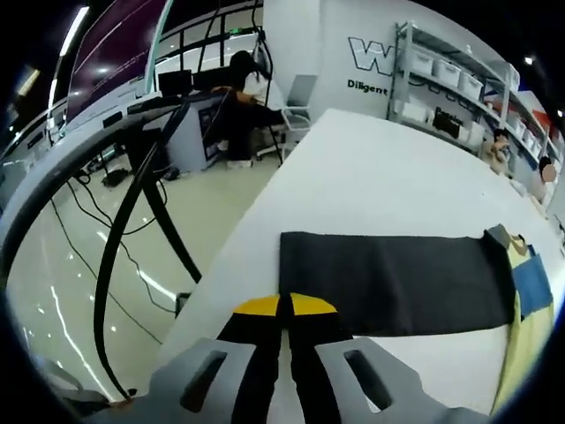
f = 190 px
Relative to the camera, the spot at pixel (x=258, y=184) sits at a depth of 1.72 meters.
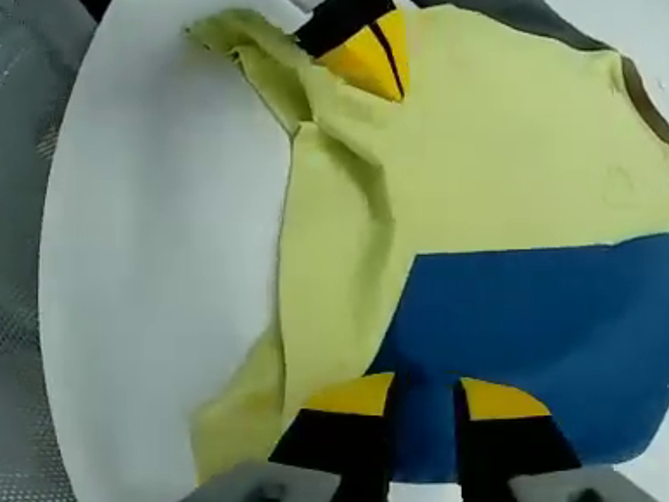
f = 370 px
Relative to the camera, the spot at pixel (x=469, y=238) sits at a depth of 0.17 meters.
